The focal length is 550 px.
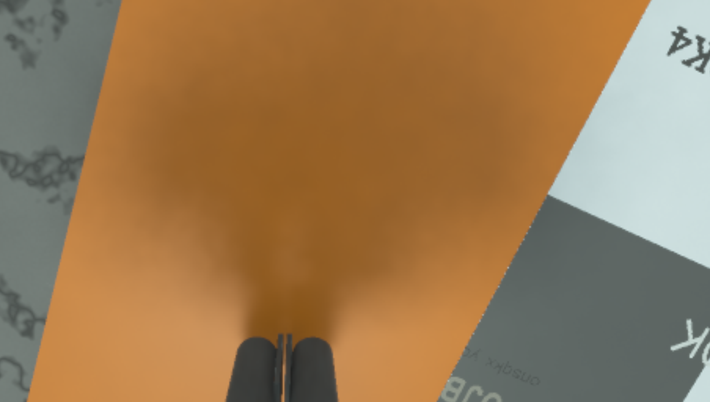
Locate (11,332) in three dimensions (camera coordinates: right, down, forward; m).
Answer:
(-0.081, 0.031, 0.127)

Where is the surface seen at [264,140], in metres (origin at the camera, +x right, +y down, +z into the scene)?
(-0.020, -0.014, 0.121)

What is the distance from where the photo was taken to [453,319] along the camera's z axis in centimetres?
13.5

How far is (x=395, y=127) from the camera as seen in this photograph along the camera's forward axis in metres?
0.123

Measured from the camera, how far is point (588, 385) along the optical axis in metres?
0.142

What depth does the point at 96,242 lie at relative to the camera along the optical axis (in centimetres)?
12.3

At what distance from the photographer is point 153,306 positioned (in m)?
0.128

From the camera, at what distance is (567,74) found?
124 mm

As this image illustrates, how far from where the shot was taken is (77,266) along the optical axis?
124 mm

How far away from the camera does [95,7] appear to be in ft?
0.368

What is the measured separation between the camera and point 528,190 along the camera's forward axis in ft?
0.425
